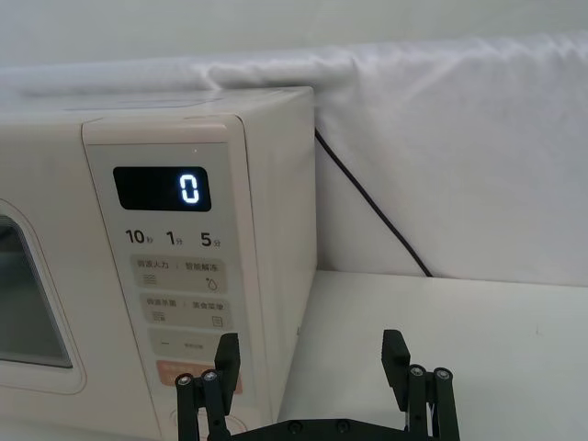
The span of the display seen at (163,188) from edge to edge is 0.9 inches.
